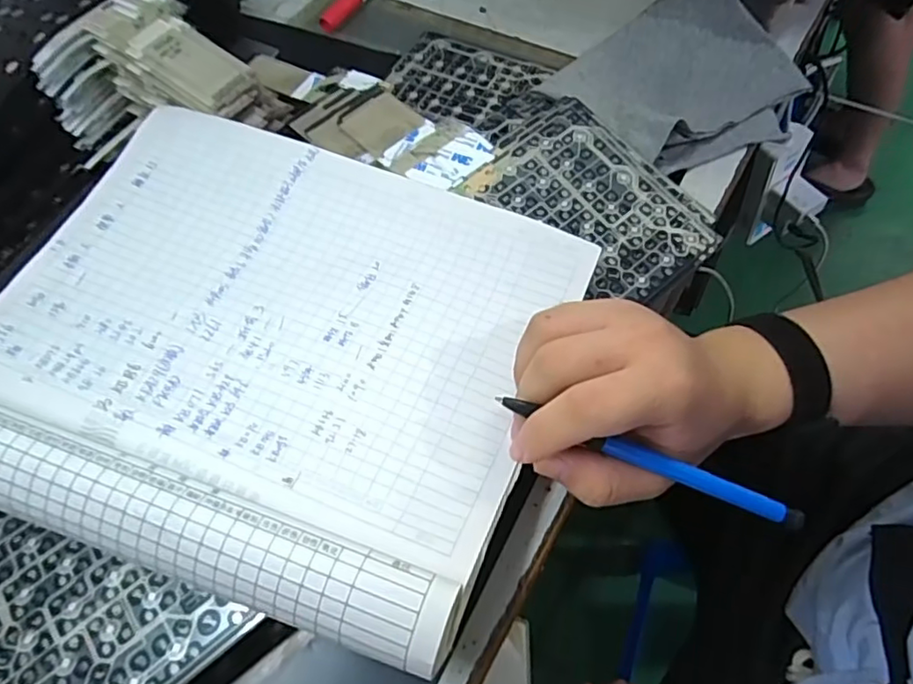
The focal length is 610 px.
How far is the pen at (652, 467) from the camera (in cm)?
26.1
